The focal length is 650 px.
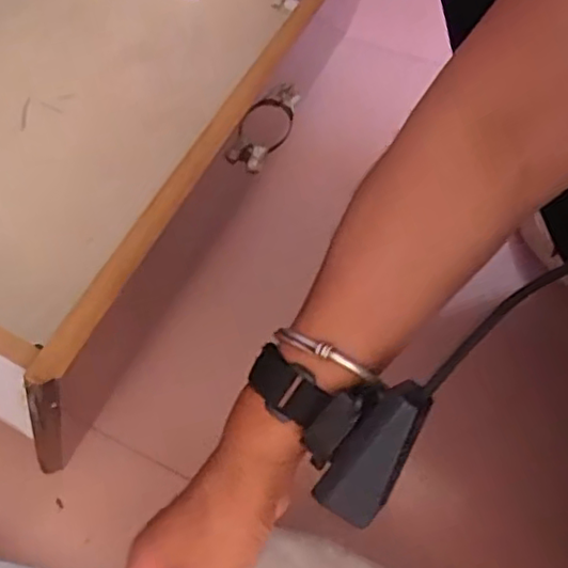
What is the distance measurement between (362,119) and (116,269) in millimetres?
550

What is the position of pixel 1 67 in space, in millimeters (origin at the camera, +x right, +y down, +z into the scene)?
(-247, -189, 543)

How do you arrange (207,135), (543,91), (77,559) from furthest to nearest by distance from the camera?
1. (77,559)
2. (207,135)
3. (543,91)

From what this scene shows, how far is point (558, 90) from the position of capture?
0.27 meters

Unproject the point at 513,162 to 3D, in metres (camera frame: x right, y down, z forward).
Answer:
(0.098, -0.053, 0.296)

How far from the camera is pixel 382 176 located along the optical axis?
31.9 cm

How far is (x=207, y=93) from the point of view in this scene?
0.60 meters

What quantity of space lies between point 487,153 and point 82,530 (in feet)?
1.26

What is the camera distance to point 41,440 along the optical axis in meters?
0.42

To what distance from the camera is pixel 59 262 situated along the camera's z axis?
19.48 inches

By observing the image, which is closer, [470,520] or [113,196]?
[113,196]

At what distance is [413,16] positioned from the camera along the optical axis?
779 mm

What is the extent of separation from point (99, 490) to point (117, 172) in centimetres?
25.7

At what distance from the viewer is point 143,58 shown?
59.6 centimetres

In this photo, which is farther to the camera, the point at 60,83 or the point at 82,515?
the point at 60,83

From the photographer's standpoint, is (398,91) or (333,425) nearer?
(333,425)

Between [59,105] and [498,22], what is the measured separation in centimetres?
39.5

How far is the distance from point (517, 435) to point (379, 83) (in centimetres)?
42.6

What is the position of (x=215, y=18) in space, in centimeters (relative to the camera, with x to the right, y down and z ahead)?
(-6.9, -26.5, 64.1)

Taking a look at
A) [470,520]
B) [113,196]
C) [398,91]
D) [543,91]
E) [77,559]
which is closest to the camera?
[543,91]

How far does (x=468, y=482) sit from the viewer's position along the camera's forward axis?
60.9 cm

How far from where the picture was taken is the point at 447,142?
0.30 metres

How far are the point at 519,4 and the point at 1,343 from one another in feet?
0.89
